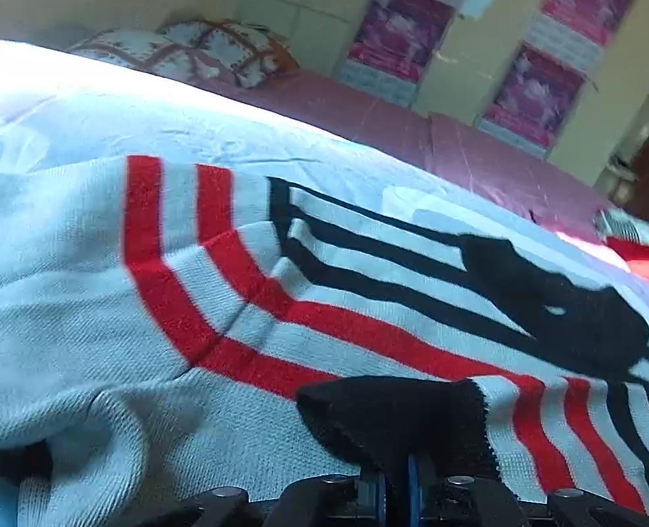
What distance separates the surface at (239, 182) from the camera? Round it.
Looks like 11 inches.
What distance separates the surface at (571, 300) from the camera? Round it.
Looks like 12 inches.
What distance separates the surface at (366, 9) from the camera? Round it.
Looks like 88 inches.
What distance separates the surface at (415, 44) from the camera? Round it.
Looks like 90 inches.
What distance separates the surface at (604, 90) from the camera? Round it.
Looks like 87 inches.
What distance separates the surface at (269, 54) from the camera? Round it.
Looks like 63 inches.
